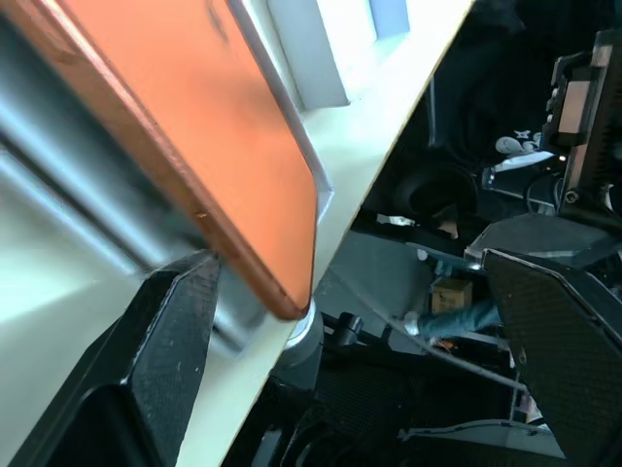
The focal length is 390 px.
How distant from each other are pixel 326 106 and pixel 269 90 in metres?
0.045

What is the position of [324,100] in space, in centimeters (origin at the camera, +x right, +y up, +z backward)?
(0.8, 7.4, -21.1)

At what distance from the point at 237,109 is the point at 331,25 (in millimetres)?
114

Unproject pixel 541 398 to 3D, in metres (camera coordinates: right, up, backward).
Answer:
(0.048, -0.034, -0.078)

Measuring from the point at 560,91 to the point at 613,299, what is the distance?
11.9 centimetres

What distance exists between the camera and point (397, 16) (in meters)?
0.258

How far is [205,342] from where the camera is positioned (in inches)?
3.55

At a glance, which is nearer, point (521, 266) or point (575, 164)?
point (521, 266)

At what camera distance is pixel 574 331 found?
2.65 inches

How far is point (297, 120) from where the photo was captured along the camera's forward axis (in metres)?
0.188

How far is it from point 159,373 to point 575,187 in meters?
0.160

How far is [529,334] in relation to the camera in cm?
8.2

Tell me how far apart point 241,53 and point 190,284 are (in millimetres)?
115

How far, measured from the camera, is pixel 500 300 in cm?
9.4

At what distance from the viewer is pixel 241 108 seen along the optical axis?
14.3 centimetres

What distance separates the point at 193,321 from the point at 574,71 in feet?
0.549

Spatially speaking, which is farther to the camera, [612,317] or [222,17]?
[222,17]

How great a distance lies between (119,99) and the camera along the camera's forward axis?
2.99 inches

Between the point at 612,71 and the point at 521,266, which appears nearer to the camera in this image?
the point at 521,266

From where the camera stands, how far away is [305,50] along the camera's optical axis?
196mm

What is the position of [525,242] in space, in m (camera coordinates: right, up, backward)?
(0.074, -0.003, -0.132)
